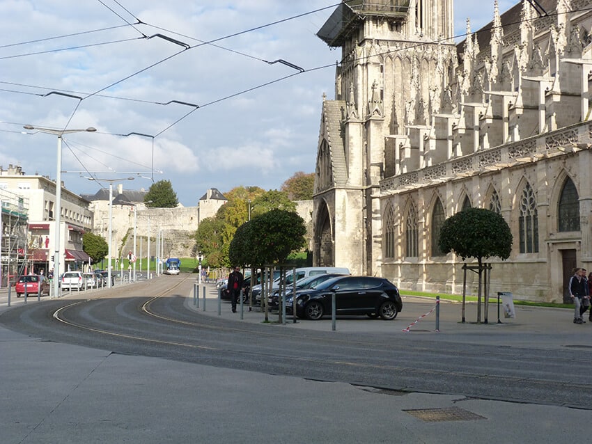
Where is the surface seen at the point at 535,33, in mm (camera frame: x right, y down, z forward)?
(14904, -11746, 42125)

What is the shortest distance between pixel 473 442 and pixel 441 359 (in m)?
6.02

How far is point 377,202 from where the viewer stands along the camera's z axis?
51.6 metres

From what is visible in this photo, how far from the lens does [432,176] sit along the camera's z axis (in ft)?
138

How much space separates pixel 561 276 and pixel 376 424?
2506 cm

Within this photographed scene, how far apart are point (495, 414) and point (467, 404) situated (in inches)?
22.3

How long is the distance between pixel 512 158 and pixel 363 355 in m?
23.0

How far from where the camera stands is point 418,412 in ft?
22.9

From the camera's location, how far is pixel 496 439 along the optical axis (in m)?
5.80

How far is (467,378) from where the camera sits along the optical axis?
9.31m

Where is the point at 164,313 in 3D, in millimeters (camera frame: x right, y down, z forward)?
(-4811, 3338, 24719)

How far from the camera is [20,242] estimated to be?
6059 cm

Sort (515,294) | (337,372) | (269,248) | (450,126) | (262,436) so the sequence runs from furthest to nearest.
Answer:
(450,126) > (515,294) > (269,248) > (337,372) > (262,436)

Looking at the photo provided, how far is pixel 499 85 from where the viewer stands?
1563 inches

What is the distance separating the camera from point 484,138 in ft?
121

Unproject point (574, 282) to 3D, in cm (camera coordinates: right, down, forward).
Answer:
(801, 173, 1947)

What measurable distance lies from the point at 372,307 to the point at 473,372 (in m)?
11.6

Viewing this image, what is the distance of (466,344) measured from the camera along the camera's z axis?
14594 mm

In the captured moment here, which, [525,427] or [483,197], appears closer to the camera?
[525,427]

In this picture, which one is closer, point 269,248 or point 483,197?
point 269,248

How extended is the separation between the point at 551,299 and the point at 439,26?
107 ft

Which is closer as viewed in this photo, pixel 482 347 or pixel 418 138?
pixel 482 347

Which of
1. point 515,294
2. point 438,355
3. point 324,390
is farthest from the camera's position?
point 515,294
